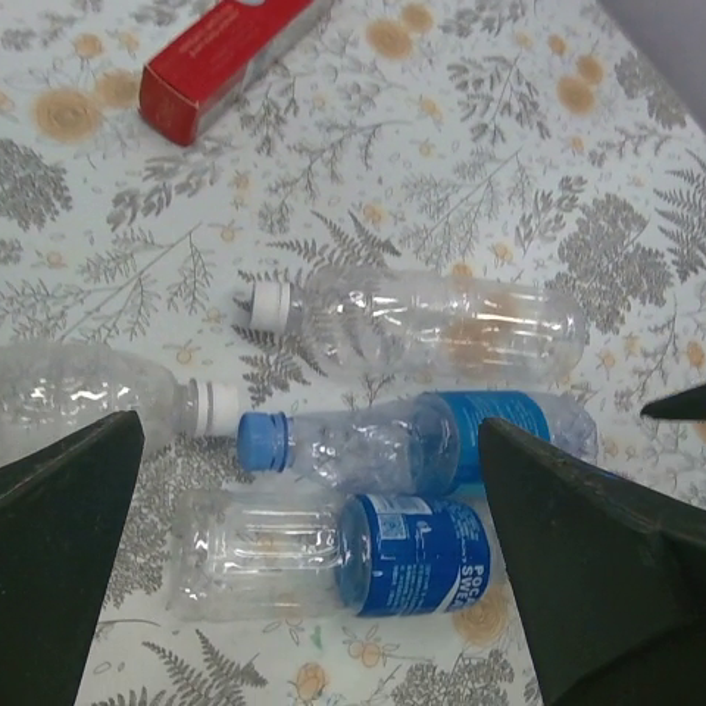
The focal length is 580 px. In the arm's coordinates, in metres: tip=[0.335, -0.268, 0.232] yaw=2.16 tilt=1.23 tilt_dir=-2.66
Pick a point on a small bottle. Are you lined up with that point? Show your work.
Small bottle: at (362, 319)
Spot straight below the gripper: (205, 501)
Offset right in the picture ≈ 0.096 m
Offset up in the picture ≈ 0.121 m
Picture right, in the arm's axes = (cos(yaw), sin(yaw)) = (cos(2.16), sin(2.16)) = (-0.556, 0.831)
Picture up, in the arm's axes = (-sin(yaw), cos(yaw)) = (-0.831, -0.556)
Move = offset right · picture right + offset up · picture up = 0.096 · (-0.556, 0.831) + 0.121 · (-0.831, -0.556) = (-0.154, 0.012) m
Target = tip + move = (0.335, -0.268) + (-0.154, 0.012) = (0.181, -0.256) m
Distance to move = √((-0.154)² + 0.012²) = 0.154 m
Lined up (within 0.02 m)? 0.154 ≥ 0.02, so no
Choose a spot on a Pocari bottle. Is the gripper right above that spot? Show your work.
Pocari bottle: at (255, 555)
Spot straight below the gripper: (205, 501)
Offset right in the picture ≈ 0.031 m
Offset up in the picture ≈ -0.029 m
Picture right, in the arm's axes = (cos(yaw), sin(yaw)) = (cos(2.16), sin(2.16)) = (-0.556, 0.831)
Picture up, in the arm's axes = (-sin(yaw), cos(yaw)) = (-0.831, -0.556)
Move = offset right · picture right + offset up · picture up = 0.031 · (-0.556, 0.831) + (-0.029) · (-0.831, -0.556) = (0.007, 0.042) m
Target = tip + move = (0.335, -0.268) + (0.007, 0.042) = (0.342, -0.226) m
Distance to move = √(0.007² + 0.042²) = 0.043 m
Lined up (within 0.02 m)? 0.043 ≥ 0.02, so no
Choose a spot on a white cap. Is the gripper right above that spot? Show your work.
White cap: at (271, 294)
Spot straight below the gripper: (205, 501)
Offset right in the picture ≈ 0.025 m
Offset up in the picture ≈ 0.115 m
Picture right, in the arm's axes = (cos(yaw), sin(yaw)) = (cos(2.16), sin(2.16)) = (-0.556, 0.831)
Picture up, in the arm's axes = (-sin(yaw), cos(yaw)) = (-0.831, -0.556)
Move = offset right · picture right + offset up · picture up = 0.025 · (-0.556, 0.831) + 0.115 · (-0.831, -0.556) = (-0.109, -0.043) m
Target = tip + move = (0.335, -0.268) + (-0.109, -0.043) = (0.226, -0.311) m
Distance to move = √((-0.109)² + (-0.043)²) = 0.117 m
Lined up (within 0.02 m)? 0.117 ≥ 0.02, so no
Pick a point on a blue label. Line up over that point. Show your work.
Blue label: at (431, 555)
Spot straight below the gripper: (205, 501)
Offset right in the picture ≈ 0.110 m
Offset up in the picture ≈ -0.029 m
Picture right, in the arm's axes = (cos(yaw), sin(yaw)) = (cos(2.16), sin(2.16)) = (-0.556, 0.831)
Picture up, in the arm's axes = (-sin(yaw), cos(yaw)) = (-0.831, -0.556)
Move = offset right · picture right + offset up · picture up = 0.110 · (-0.556, 0.831) + (-0.029) · (-0.831, -0.556) = (-0.037, 0.108) m
Target = tip + move = (0.335, -0.268) + (-0.037, 0.108) = (0.298, -0.160) m
Distance to move = √((-0.037)² + 0.108²) = 0.114 m
Already lined up (within 0.02 m)? 0.114 ≥ 0.02, so no
